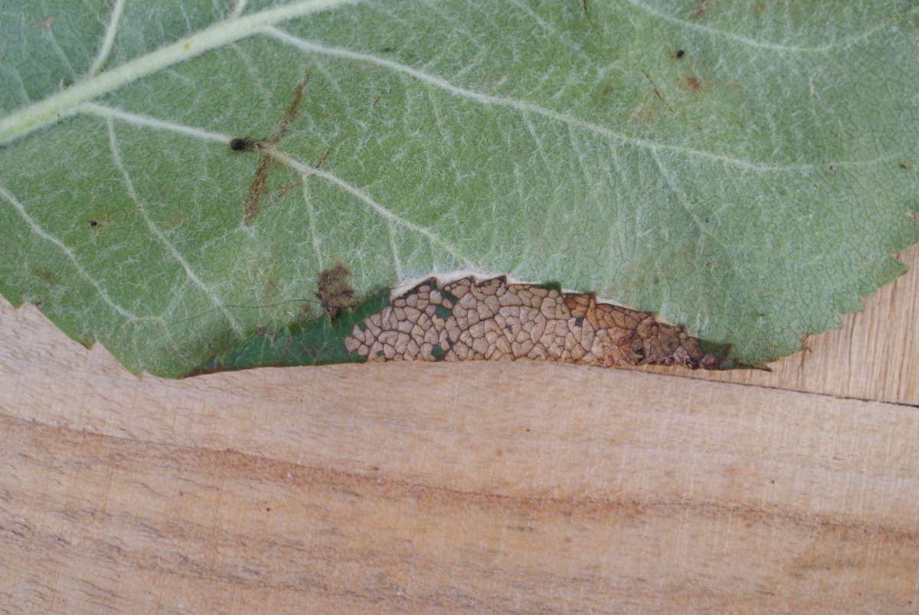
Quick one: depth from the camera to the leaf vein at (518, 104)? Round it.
7 centimeters
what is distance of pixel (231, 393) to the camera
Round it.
7 centimeters
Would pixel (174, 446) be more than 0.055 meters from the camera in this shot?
Yes
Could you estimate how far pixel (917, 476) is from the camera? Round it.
7 centimeters
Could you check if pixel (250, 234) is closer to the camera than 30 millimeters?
No
